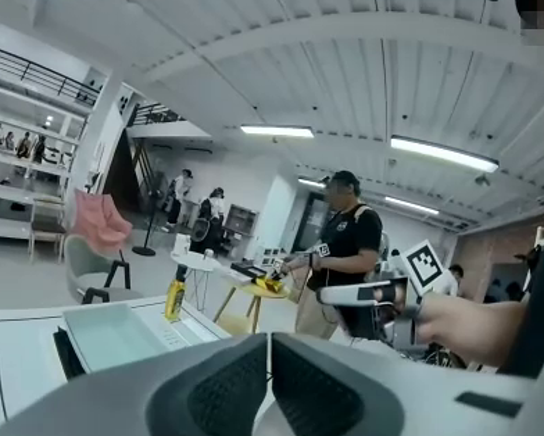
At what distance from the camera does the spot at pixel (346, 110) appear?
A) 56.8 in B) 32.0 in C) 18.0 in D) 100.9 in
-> D) 100.9 in
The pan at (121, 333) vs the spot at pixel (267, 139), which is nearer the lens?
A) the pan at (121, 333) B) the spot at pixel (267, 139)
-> A) the pan at (121, 333)
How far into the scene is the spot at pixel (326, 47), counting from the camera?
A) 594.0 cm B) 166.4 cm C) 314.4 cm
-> B) 166.4 cm
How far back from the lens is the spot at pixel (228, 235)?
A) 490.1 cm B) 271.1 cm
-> A) 490.1 cm
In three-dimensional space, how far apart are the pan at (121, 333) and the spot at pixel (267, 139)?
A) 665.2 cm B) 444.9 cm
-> B) 444.9 cm
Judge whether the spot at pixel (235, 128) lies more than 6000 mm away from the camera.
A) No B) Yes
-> A) No
